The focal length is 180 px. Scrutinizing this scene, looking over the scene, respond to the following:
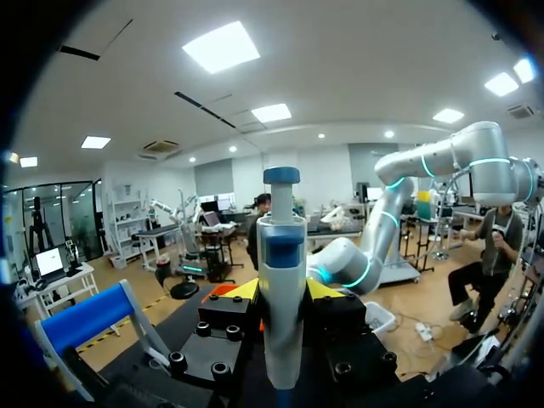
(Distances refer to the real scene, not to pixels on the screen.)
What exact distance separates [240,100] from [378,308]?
301.8 cm

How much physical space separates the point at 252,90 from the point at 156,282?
325.6 cm

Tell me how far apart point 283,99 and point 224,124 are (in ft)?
4.34

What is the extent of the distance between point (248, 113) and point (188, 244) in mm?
2475

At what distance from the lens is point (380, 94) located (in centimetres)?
208.3

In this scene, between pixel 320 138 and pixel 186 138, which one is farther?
pixel 320 138

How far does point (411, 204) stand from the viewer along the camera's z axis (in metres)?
3.57

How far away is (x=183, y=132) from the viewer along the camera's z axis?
2957 mm

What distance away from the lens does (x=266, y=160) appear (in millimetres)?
5289

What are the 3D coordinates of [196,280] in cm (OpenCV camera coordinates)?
(-129.8, 103.7, 243.9)

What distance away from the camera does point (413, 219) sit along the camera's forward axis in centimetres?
196.8

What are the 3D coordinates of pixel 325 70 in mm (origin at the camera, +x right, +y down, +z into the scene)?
(536, -1736, 1638)

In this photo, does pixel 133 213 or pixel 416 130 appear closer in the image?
pixel 416 130

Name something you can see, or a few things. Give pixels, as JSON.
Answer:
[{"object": "pipette", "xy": [280, 281]}]

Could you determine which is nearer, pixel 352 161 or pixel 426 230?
pixel 426 230

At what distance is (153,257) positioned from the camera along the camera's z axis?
11.310 feet

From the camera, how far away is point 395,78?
155.6 centimetres

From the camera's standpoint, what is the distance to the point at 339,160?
195.38 inches
